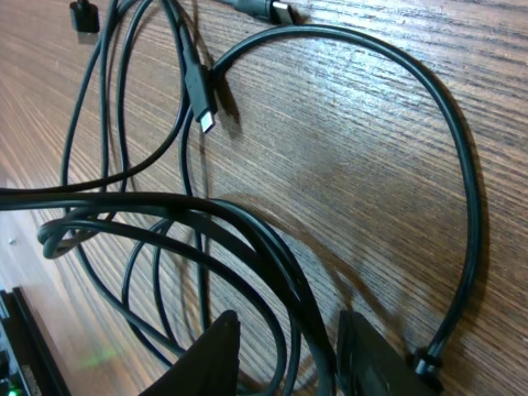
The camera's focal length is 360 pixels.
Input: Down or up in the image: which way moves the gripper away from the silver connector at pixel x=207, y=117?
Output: down
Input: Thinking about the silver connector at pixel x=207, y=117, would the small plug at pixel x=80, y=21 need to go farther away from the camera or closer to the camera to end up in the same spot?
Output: closer
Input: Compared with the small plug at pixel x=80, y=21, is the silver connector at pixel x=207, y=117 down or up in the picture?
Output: down
